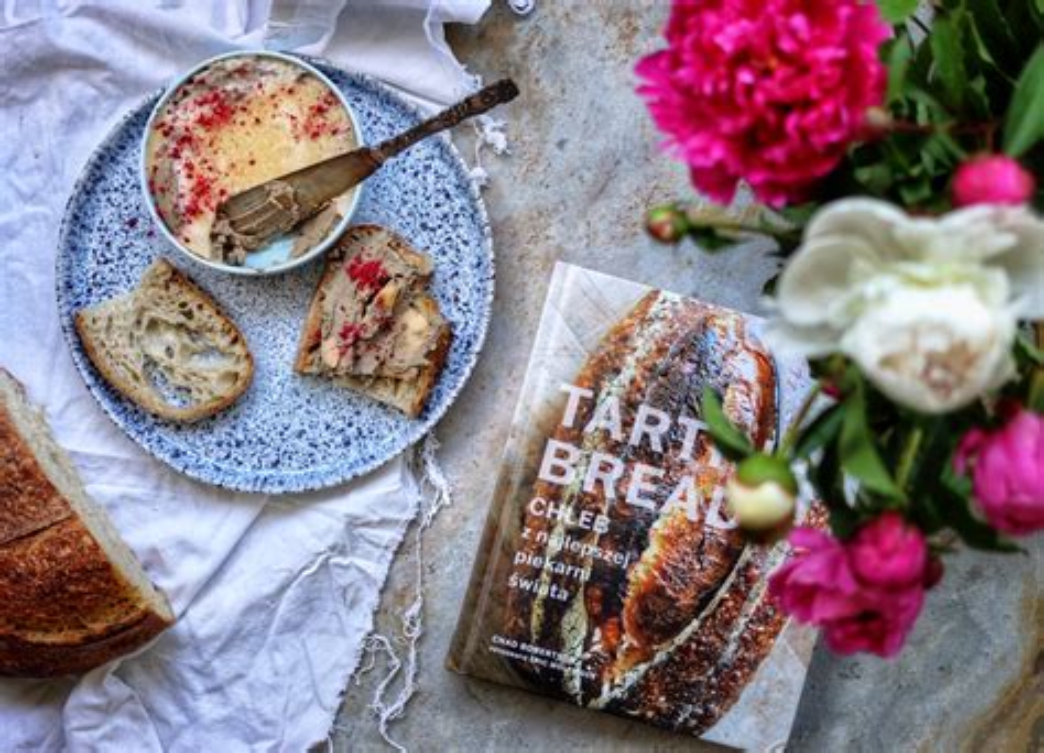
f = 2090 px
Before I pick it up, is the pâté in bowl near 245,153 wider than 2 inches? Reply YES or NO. YES
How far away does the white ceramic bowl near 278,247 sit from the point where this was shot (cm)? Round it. ~122 centimetres
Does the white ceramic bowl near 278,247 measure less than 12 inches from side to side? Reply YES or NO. YES
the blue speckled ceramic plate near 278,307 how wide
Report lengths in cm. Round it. ~25 centimetres
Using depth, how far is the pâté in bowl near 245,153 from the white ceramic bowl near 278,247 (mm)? ~59 millimetres
